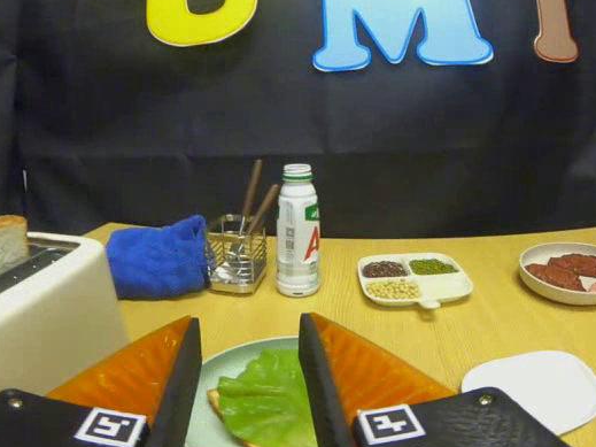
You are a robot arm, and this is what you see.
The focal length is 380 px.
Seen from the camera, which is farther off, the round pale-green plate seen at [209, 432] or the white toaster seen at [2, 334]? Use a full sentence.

Measured from the camera, the farther of the round pale-green plate seen at [209, 432] and the white toaster seen at [2, 334] is the round pale-green plate.

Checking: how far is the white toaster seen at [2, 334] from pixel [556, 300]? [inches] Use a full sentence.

The vector from the white toaster seen at [2, 334] to pixel [556, 300] has a length of 23.3 inches.

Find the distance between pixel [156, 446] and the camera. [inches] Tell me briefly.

Looking through the camera, pixel [156, 446] is about 2.6 inches away.

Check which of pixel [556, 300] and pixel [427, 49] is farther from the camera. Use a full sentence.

In this photo, of pixel [556, 300] and pixel [427, 49], the more distant one is pixel [427, 49].

